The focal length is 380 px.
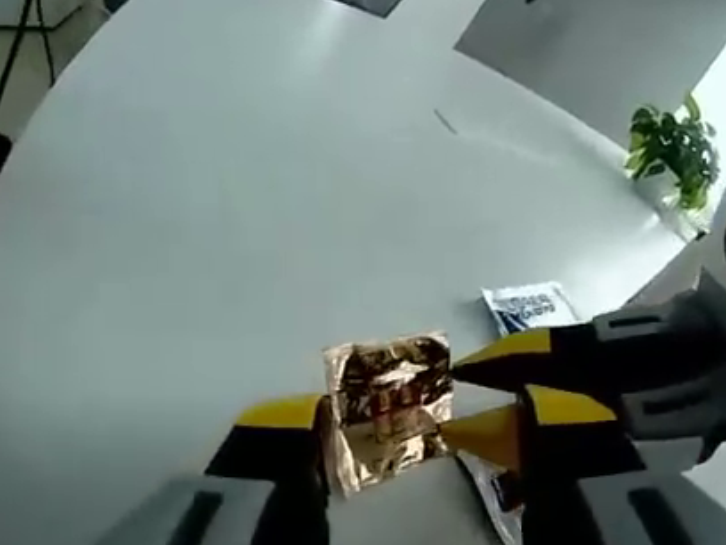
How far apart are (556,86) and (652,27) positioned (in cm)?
97.7

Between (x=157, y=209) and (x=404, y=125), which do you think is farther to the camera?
(x=404, y=125)

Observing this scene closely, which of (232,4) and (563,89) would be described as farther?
(563,89)

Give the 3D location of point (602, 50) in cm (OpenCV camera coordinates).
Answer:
(178.1, -166.6, 205.3)

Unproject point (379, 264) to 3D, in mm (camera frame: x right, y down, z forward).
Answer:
(11, -5, 235)

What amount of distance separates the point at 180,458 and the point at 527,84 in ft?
10.964

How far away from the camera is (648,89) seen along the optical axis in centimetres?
182.4

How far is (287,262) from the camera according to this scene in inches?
8.08

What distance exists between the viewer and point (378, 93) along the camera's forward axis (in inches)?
16.74

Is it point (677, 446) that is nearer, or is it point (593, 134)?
point (677, 446)

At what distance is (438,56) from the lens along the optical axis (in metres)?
0.778

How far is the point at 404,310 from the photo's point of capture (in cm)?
21.8

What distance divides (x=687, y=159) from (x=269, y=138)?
111.3 cm

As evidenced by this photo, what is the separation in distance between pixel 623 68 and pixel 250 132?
291.6 centimetres

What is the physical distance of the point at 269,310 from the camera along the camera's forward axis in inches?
7.14

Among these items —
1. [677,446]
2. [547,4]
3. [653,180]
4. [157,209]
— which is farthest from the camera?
[547,4]

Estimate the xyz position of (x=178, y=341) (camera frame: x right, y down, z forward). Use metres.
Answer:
(-0.082, 0.032, 0.151)

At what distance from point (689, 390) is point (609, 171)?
3.153ft

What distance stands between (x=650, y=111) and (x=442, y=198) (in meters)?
1.012

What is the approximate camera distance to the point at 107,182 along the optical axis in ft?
0.588

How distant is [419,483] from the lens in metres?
0.151

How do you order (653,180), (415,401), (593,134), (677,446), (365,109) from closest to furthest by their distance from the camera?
1. (677,446)
2. (415,401)
3. (365,109)
4. (653,180)
5. (593,134)

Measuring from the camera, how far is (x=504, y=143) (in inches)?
20.17
